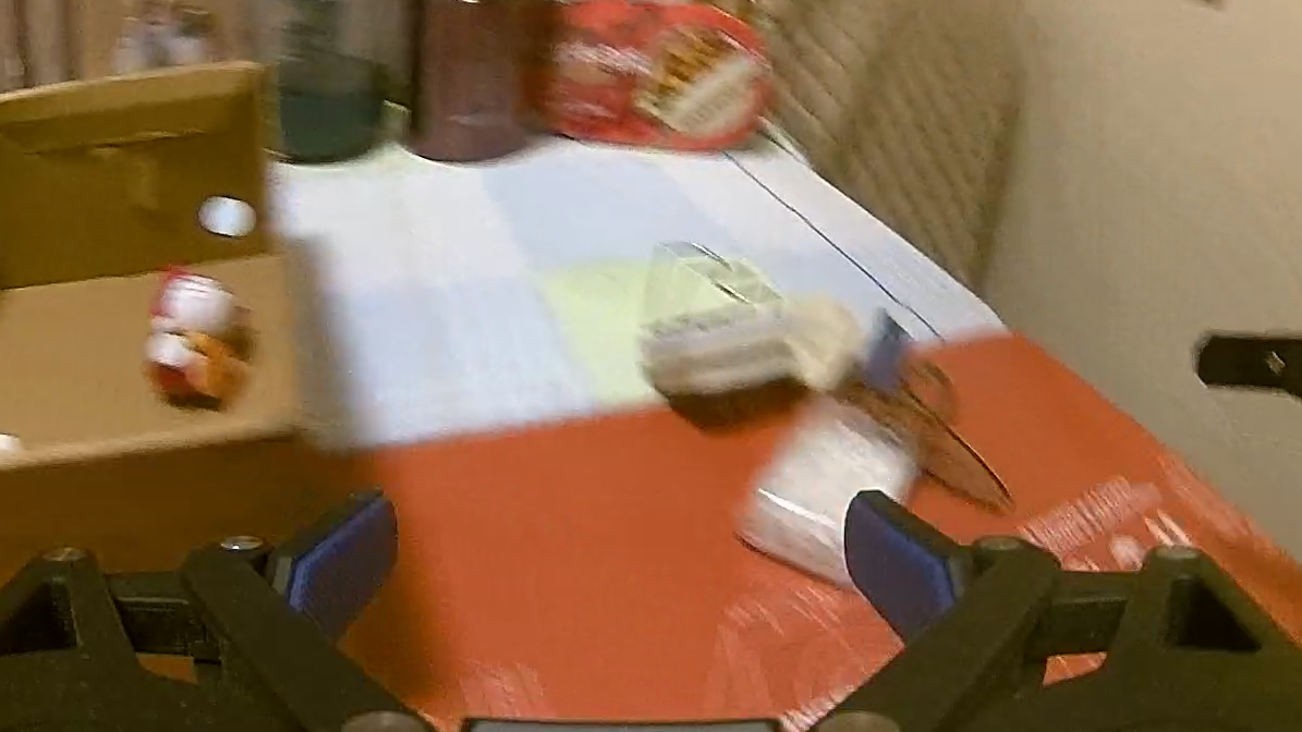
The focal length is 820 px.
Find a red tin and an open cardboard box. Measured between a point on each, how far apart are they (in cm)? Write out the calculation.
Red tin: pixel (656, 69), depth ≈ 68.6 cm
Open cardboard box: pixel (47, 287), depth ≈ 42.4 cm
Gap in the image plane ≈ 43.9 cm
Depth gap = 68.6 - 42.4 = 26.2 cm
Distance = √(gap in the image plane² + depth gap²) = √(43.9² + 26.2²) = 51.1 cm
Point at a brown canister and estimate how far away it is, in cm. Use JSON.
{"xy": [467, 44], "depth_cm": 60.2}
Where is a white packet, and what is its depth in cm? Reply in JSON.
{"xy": [819, 485], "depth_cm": 32.8}
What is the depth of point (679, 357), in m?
0.376
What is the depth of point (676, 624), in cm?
29.1
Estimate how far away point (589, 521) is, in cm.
33.6
